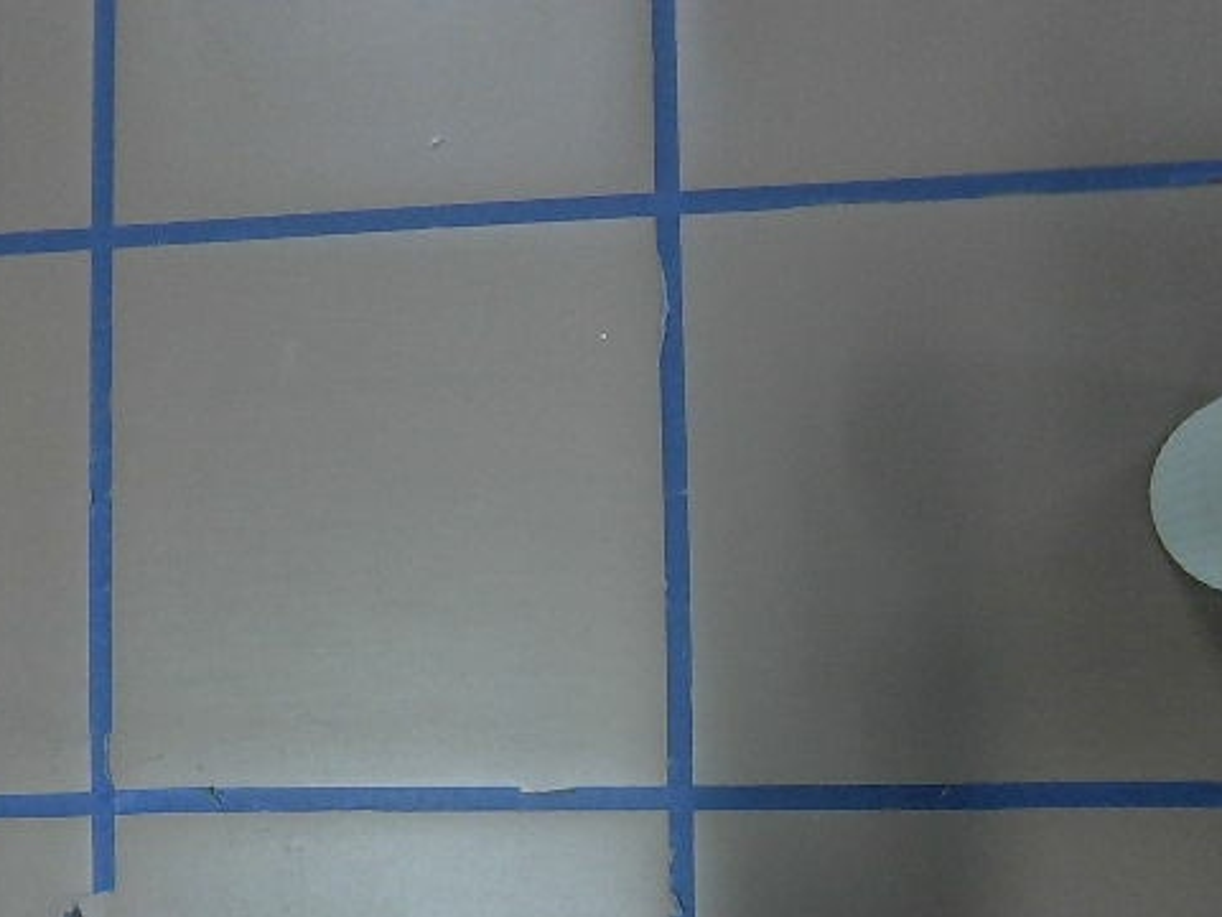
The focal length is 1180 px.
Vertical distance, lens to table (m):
0.475
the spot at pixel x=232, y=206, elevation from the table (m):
0.000
